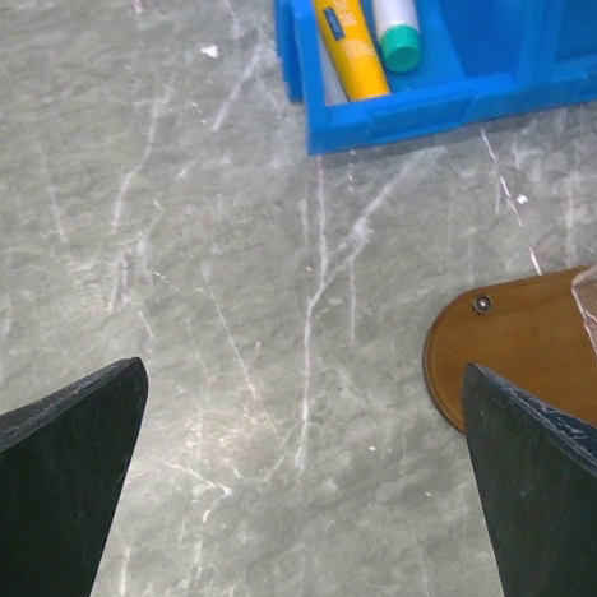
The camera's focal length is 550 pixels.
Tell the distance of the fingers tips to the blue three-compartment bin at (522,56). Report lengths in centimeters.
29.5

